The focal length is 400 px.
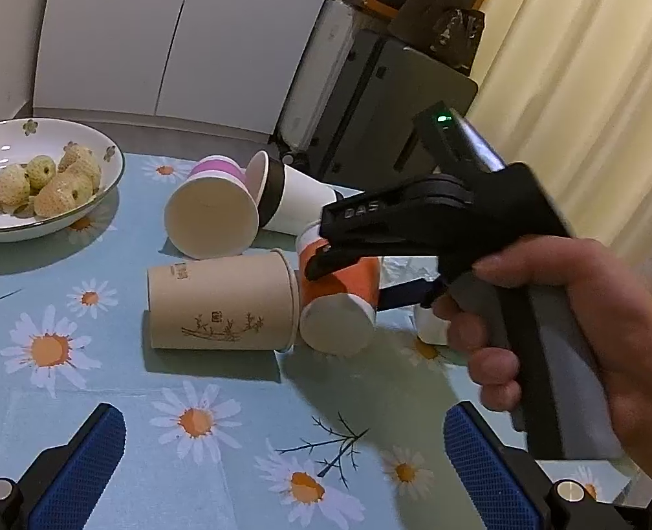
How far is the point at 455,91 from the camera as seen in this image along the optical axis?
117.4cm

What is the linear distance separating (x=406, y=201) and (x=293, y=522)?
18.2cm

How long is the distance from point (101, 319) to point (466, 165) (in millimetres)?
242

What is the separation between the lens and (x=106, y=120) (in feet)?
4.287

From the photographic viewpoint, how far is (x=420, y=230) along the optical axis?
0.205 m

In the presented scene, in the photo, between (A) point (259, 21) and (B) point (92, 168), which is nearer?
(B) point (92, 168)

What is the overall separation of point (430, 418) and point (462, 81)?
118.2 cm

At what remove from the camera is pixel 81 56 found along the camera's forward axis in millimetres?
1098

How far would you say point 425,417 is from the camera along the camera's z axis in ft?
0.943

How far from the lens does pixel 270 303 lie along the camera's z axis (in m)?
0.233

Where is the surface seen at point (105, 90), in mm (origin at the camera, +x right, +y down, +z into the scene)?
(-800, -671, 1227)

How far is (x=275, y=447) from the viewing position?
22.1cm

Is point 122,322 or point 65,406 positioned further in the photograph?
point 122,322

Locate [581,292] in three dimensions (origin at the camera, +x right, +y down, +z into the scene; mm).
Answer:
(112, 10, 148)

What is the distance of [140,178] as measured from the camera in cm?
37.3

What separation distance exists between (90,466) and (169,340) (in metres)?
0.146

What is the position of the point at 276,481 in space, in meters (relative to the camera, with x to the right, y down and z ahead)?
(-0.026, 0.123, 0.203)

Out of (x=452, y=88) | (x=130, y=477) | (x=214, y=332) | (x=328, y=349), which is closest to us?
(x=130, y=477)

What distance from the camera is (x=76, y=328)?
0.220m

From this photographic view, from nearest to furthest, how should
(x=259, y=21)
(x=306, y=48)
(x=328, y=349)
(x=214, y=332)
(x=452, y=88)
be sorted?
(x=214, y=332) < (x=328, y=349) < (x=452, y=88) < (x=259, y=21) < (x=306, y=48)

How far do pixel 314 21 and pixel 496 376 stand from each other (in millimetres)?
1542

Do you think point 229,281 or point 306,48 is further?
point 306,48

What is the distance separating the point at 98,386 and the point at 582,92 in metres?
1.286
